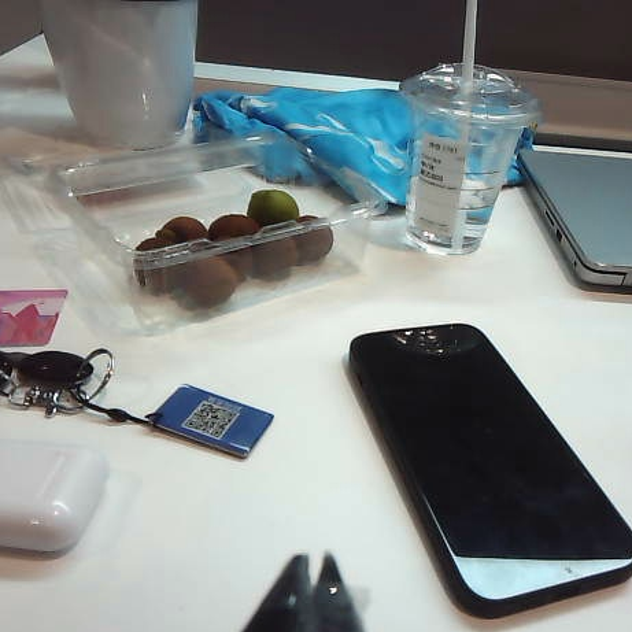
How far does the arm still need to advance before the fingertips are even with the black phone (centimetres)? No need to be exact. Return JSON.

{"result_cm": 15}

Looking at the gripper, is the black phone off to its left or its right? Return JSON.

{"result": "right"}

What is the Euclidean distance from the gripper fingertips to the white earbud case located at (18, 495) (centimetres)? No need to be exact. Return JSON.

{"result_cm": 18}

